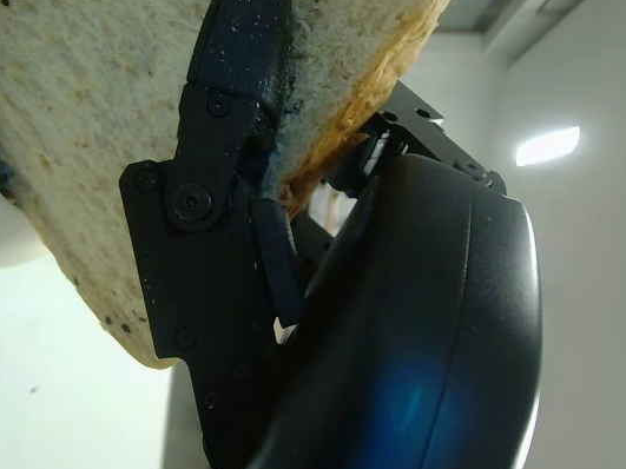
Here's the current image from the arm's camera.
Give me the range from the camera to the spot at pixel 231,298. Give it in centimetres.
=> 7.5
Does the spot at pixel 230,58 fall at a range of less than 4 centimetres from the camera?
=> No.
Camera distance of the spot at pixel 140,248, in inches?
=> 2.9
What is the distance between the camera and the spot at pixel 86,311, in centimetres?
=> 36.8
